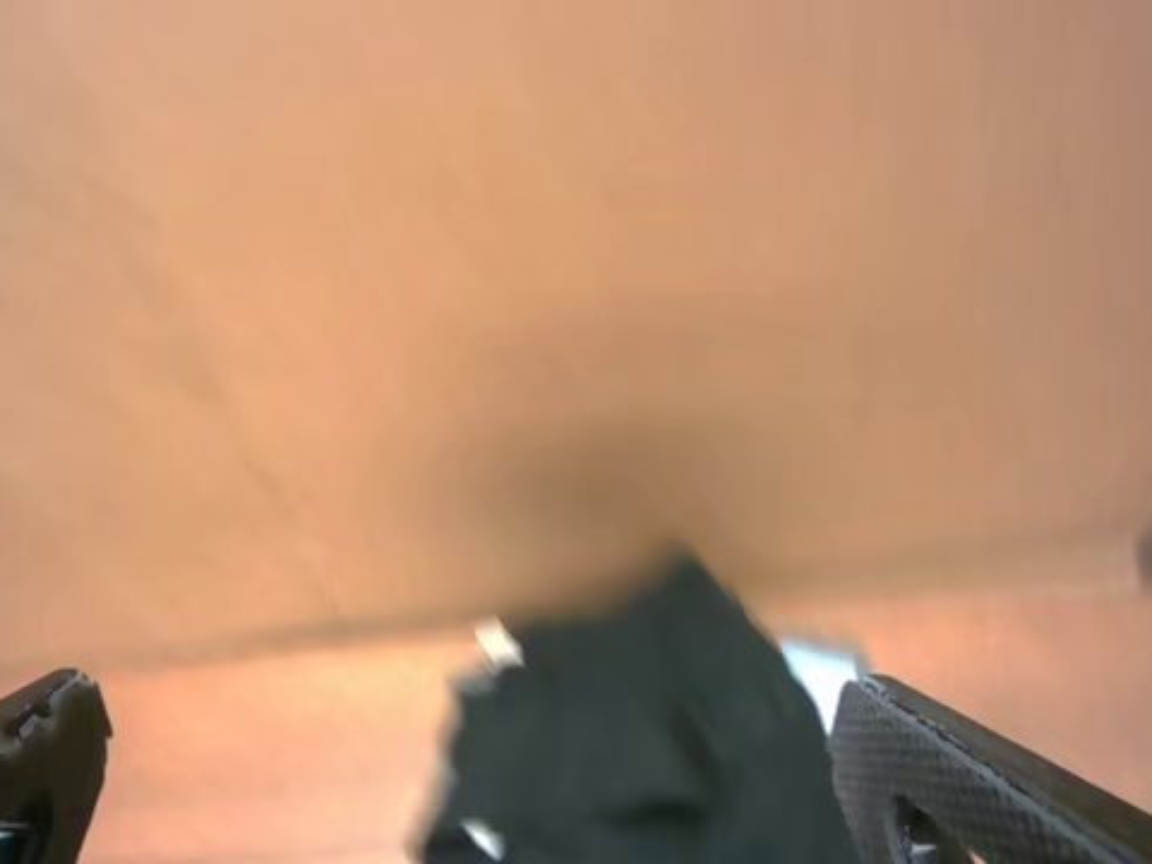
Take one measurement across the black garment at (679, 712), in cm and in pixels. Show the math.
Actual span ≈ 20.9 cm
Edge pixels: (462, 712), (814, 712)
Span in the image = 814 − 462 = 352 px
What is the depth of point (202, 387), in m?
0.453
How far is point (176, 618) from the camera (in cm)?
63.9
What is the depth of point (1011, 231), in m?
0.397
